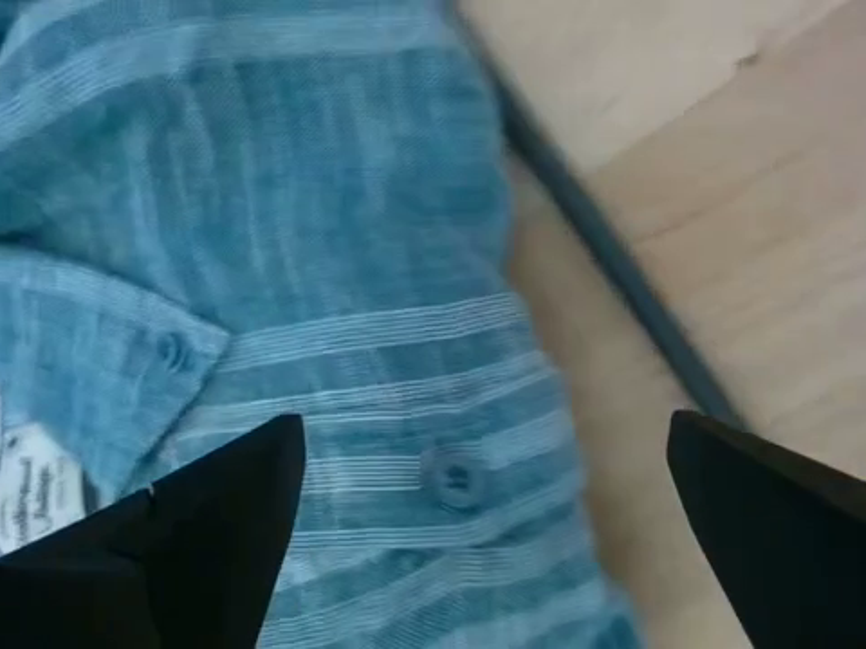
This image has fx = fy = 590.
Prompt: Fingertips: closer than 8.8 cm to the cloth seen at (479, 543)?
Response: yes

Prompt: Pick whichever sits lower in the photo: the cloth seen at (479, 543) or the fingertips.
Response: the cloth seen at (479, 543)

